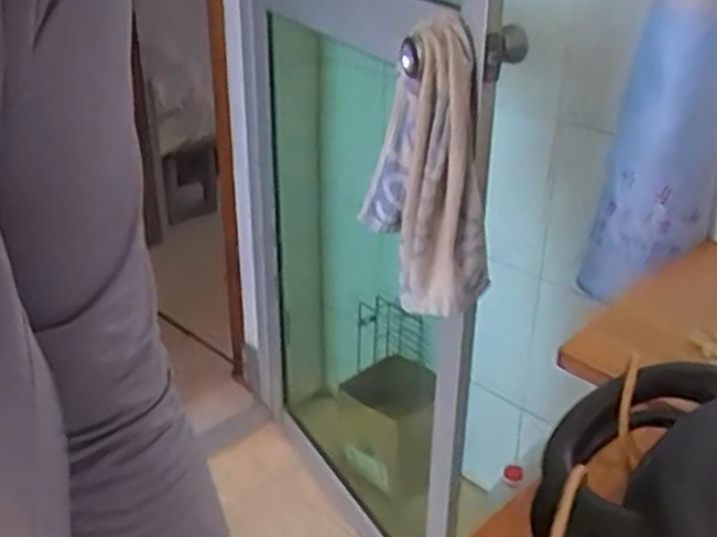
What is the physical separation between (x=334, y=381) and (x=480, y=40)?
3.276ft

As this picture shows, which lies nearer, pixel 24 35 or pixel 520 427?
pixel 24 35

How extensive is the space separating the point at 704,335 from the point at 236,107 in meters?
1.063

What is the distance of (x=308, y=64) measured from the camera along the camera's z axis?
5.257 feet

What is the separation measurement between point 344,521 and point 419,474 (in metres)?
0.251

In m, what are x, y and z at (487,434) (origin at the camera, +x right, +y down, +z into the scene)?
(0.258, 0.332, 1.599)

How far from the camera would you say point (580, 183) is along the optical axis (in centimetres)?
116.6

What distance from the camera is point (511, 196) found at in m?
1.353

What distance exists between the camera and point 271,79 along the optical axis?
58.51 inches

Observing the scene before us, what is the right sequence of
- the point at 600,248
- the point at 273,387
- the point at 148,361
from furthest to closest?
the point at 273,387, the point at 600,248, the point at 148,361

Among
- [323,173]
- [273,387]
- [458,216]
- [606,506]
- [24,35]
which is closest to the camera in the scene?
[24,35]

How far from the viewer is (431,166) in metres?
0.966

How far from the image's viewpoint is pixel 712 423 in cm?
66.4

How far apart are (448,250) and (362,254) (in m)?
0.573

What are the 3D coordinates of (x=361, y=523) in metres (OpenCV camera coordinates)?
(0.006, 0.496, 1.557)

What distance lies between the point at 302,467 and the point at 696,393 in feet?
3.905

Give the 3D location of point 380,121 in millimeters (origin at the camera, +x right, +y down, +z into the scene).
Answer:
(39, -258, 1409)

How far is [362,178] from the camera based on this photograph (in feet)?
4.996

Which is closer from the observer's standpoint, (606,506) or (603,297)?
(606,506)

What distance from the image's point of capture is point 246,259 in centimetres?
181.2

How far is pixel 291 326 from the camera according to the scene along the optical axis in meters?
1.726

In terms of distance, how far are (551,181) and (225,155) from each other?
0.826 meters

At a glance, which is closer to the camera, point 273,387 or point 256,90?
point 256,90
